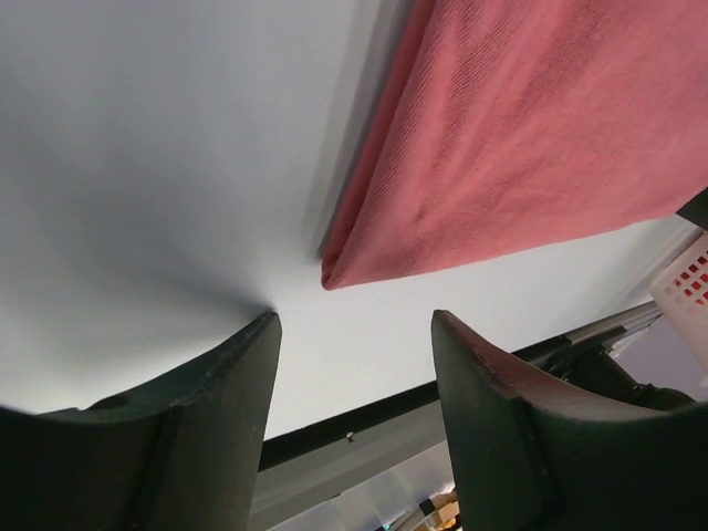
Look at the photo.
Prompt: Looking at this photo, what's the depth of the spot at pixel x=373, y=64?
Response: 3.9 in.

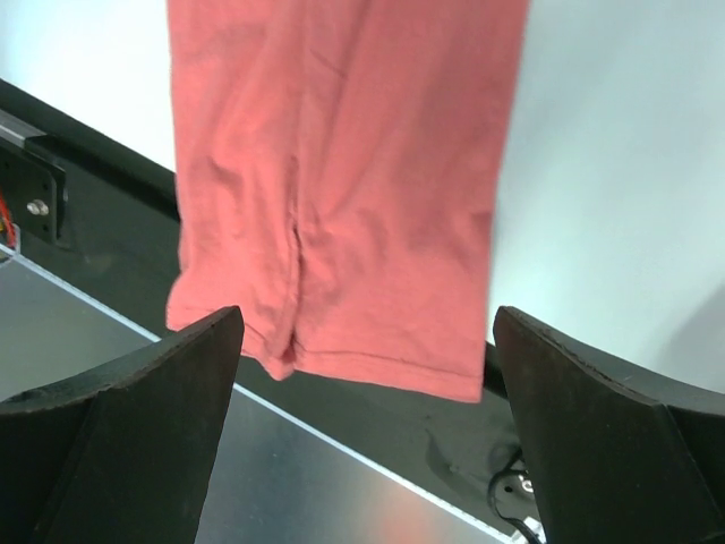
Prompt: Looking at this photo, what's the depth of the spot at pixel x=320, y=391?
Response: 14.5 in.

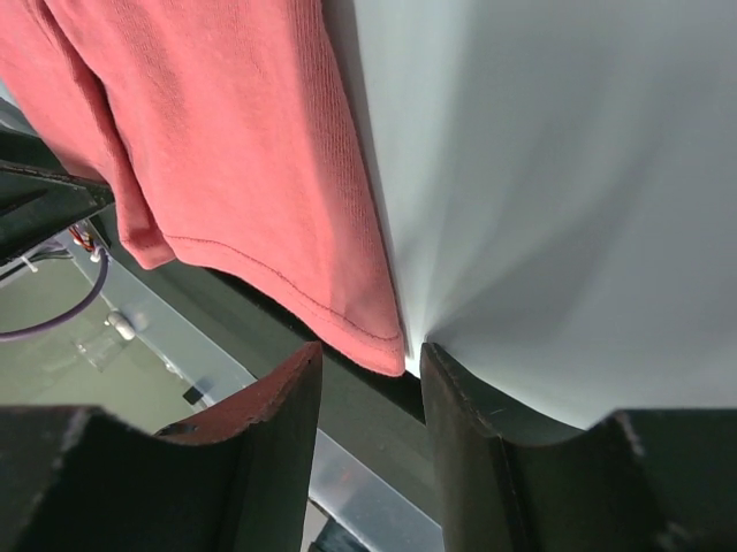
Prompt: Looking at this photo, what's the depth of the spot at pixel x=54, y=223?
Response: 10.7 in.

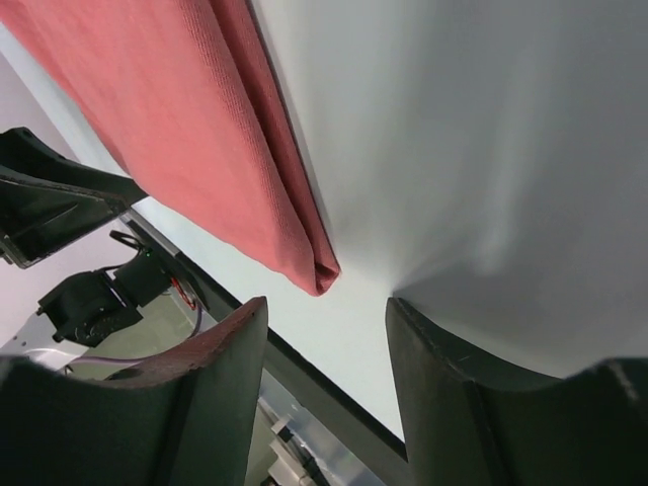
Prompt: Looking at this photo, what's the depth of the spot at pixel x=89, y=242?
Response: 30.0 in.

